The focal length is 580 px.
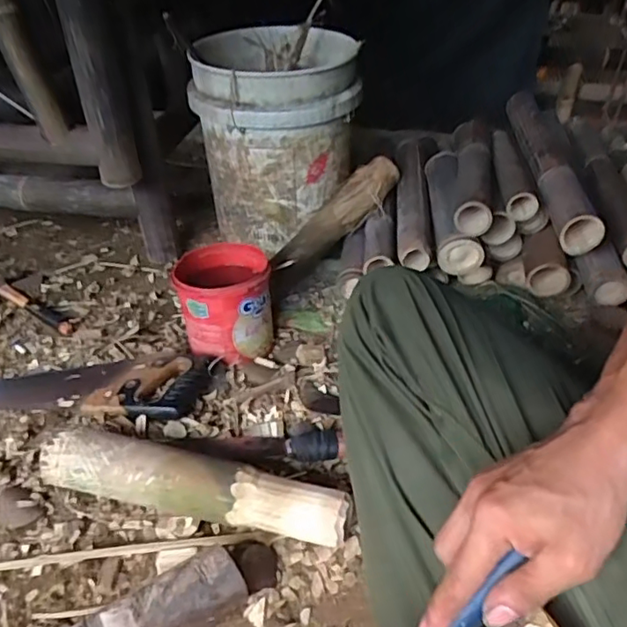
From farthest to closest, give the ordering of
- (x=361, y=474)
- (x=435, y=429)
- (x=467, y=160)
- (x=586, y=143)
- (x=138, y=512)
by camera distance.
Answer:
1. (x=586, y=143)
2. (x=467, y=160)
3. (x=138, y=512)
4. (x=361, y=474)
5. (x=435, y=429)

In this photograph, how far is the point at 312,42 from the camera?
108.8 cm

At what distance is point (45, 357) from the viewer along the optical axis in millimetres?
916

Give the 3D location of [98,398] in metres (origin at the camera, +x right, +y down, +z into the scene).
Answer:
(-0.292, 0.115, 0.792)

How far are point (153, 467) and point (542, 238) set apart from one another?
746 mm

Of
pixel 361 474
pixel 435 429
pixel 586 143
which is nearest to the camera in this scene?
pixel 435 429

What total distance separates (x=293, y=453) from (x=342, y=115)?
57.8cm

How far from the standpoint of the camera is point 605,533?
0.311 m

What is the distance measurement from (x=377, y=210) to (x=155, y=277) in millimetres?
434

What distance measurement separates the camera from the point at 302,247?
1.008m

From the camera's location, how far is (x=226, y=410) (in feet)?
2.665

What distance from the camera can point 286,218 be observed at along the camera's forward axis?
3.506ft

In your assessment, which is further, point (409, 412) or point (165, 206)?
point (165, 206)

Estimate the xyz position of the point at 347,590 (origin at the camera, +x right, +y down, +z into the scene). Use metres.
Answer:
(0.036, 0.295, 0.621)

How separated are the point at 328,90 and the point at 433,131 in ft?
2.165

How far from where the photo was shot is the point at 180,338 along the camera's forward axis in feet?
3.146

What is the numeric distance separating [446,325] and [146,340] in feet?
1.917

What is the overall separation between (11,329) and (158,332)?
259mm

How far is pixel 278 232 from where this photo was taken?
3.556 feet

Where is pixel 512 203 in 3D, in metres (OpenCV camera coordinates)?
(0.322, -0.177, 0.944)

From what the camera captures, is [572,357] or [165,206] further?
[165,206]

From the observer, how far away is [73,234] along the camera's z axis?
1.250 metres

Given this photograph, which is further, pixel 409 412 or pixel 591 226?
pixel 591 226
